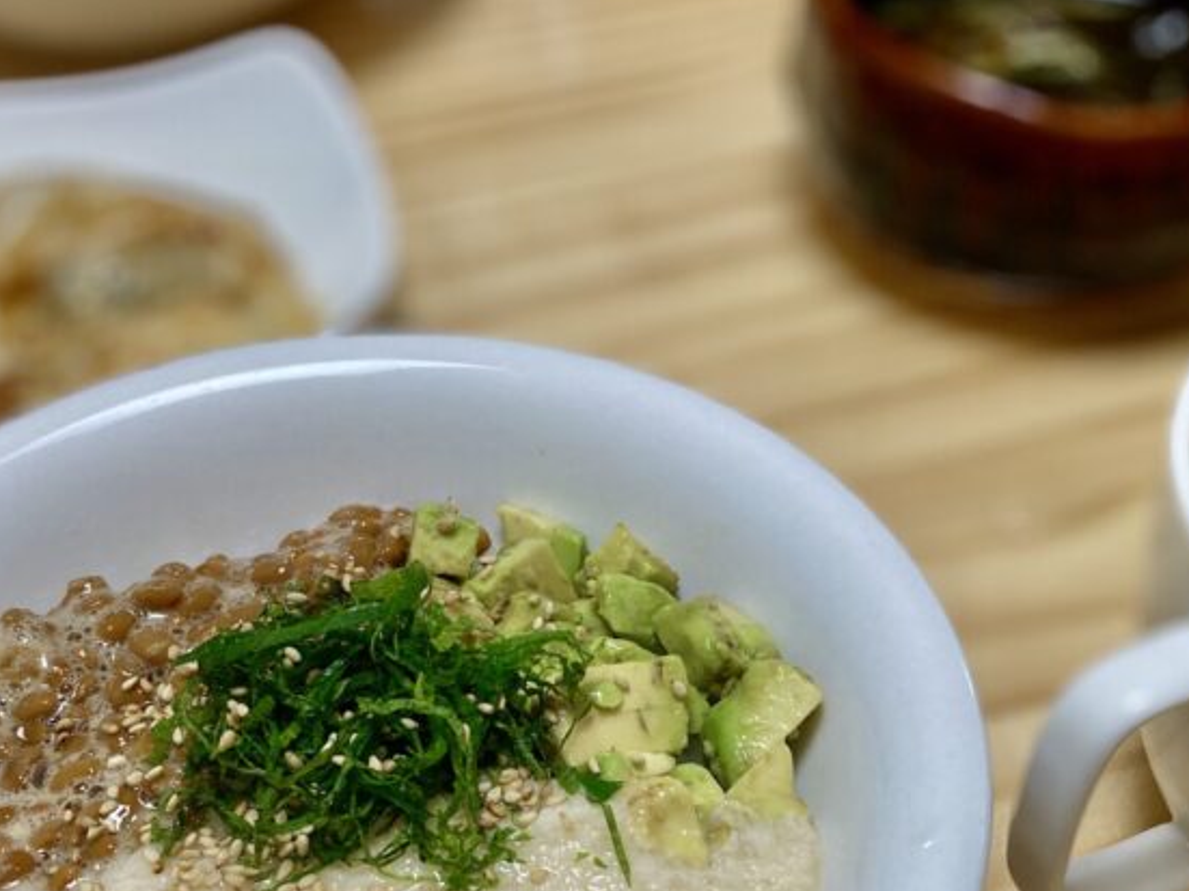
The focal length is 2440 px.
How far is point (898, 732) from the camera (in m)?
0.362
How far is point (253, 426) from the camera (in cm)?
41.2
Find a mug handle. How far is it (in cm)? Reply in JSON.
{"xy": [1084, 762], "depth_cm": 35.1}
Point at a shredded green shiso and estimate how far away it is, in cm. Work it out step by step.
Location: (365, 738)
Endpoints: (158, 756), (551, 710)
Size in pixels = √((551 - 158)² + (756 - 710)²) = 396 px
True size ≈ 6.3 cm
Distance from the camera = focal length × true size / size in pixels = 2440 × 6.3 / 396 = 38.8 cm
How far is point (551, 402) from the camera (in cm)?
40.9
